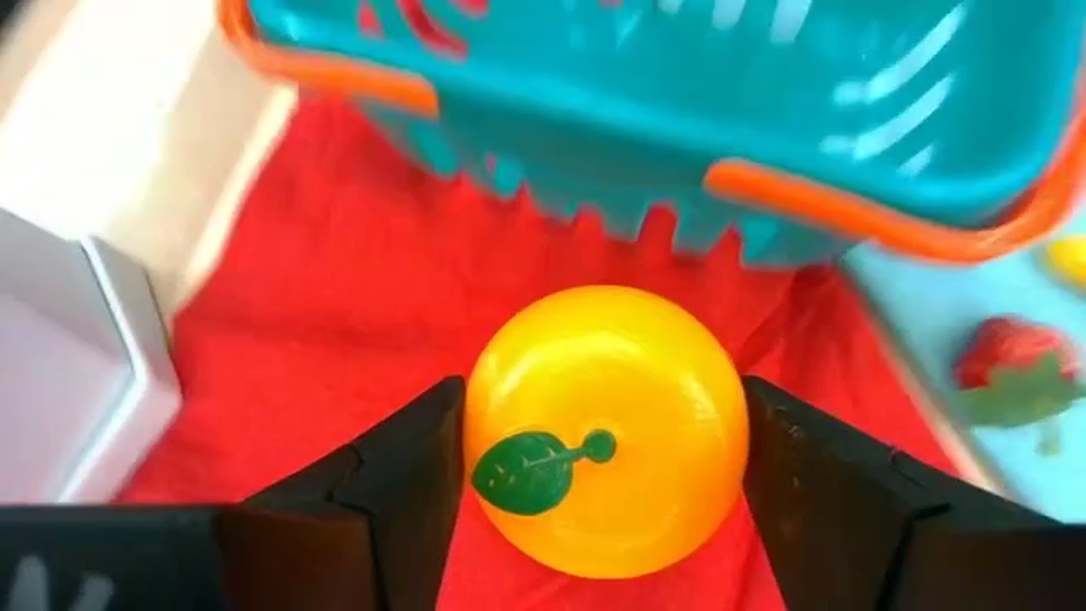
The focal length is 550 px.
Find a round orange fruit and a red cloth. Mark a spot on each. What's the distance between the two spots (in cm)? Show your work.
Round orange fruit: at (604, 416), depth ≈ 8.7 cm
Red cloth: at (382, 265), depth ≈ 22.2 cm
Difference across the image ≈ 8.4 cm
Depth difference = 22.2 - 8.7 = 13.5 cm
Distance = sqrt(difference across the image^2 + depth difference^2) = sqrt(8.4^2 + 13.5^2) = 15.9 cm
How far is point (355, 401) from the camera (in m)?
0.208
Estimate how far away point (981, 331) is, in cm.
19.7
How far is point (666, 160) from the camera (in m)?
0.123
